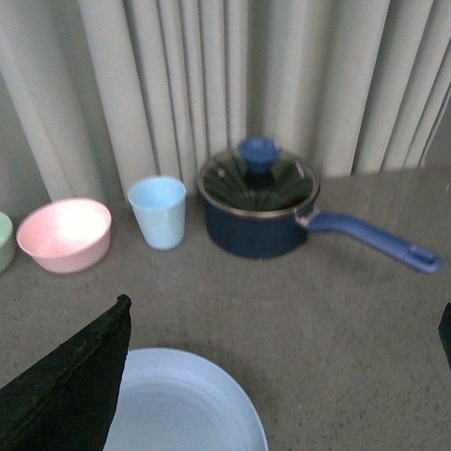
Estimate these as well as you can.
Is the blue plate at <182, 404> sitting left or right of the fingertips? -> I'm going with left.
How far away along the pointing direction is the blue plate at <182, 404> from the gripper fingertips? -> Approximately 6.2 inches.
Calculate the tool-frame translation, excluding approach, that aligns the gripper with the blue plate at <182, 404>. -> The gripper should go 3.1 inches left and 10.4 inches down.
